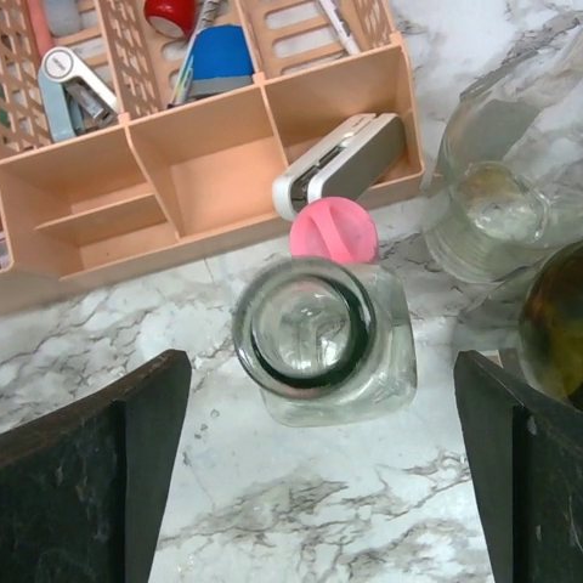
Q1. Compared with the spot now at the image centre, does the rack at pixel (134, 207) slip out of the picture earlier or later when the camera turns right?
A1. earlier

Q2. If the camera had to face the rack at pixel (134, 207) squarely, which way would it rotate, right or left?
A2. left

